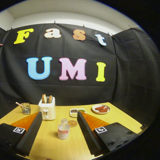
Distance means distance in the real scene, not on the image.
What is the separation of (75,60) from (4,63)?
960 millimetres

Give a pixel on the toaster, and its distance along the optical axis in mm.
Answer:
(47, 110), 416 mm

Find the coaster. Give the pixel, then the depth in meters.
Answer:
[72, 123], 0.439 meters

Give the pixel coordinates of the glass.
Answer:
(26, 108)

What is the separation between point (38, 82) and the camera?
0.724 meters

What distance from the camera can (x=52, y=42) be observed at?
0.773 metres

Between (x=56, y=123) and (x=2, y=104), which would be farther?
(x=2, y=104)

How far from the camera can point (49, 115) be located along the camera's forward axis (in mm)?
427

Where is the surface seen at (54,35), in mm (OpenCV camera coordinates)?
(-291, -721, 786)

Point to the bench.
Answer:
[50,146]

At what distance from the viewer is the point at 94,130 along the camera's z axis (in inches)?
2.74

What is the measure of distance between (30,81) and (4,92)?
0.444 m

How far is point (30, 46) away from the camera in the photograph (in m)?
0.668

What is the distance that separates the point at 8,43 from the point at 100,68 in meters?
1.435

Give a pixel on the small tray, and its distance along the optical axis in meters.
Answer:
[75,111], 0.608 meters

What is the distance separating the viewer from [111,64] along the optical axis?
3.673ft

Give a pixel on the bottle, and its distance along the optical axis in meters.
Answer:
[63, 131], 0.242 meters

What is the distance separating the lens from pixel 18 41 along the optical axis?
0.595m

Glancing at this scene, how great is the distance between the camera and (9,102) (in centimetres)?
55.7

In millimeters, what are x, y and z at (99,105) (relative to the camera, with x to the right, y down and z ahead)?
(237, 318, 774)

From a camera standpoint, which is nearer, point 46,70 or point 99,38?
point 46,70

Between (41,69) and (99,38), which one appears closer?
(41,69)

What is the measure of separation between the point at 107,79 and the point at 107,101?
0.428m
